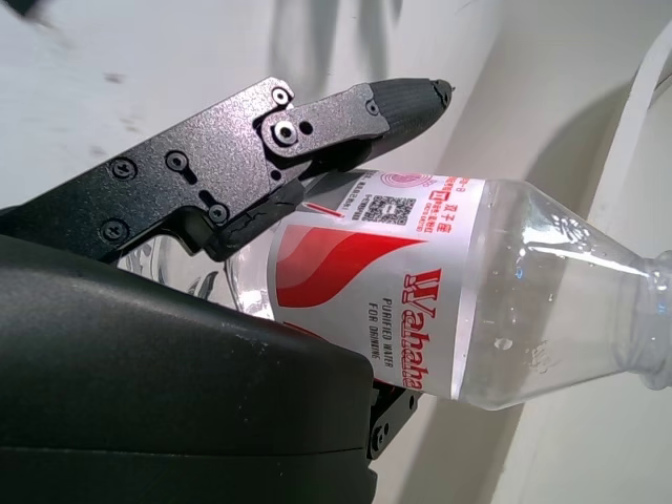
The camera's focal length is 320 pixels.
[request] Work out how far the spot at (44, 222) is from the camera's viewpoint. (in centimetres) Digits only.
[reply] 6.0
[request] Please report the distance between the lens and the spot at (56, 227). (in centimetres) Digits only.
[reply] 6.1
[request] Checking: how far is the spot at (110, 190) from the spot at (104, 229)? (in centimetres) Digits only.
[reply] 0.8
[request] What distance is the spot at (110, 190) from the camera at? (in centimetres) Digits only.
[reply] 6.6
